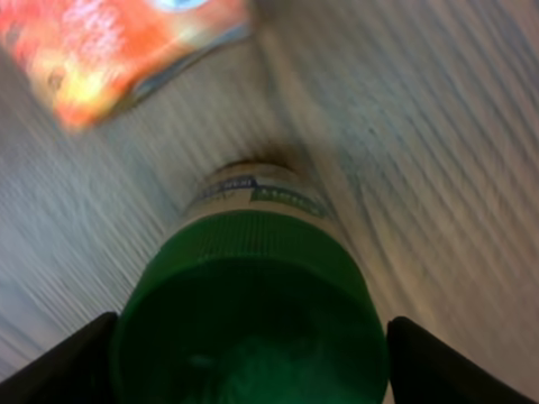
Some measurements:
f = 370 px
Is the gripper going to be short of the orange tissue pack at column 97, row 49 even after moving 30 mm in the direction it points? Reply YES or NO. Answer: YES
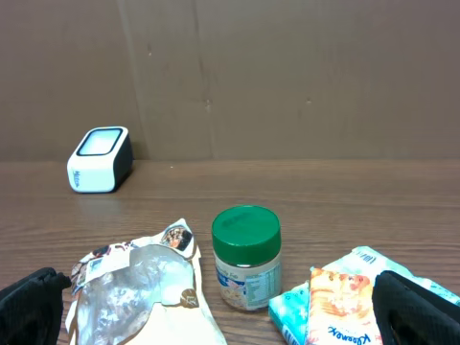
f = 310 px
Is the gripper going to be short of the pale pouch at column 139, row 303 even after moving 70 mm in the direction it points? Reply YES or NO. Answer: YES
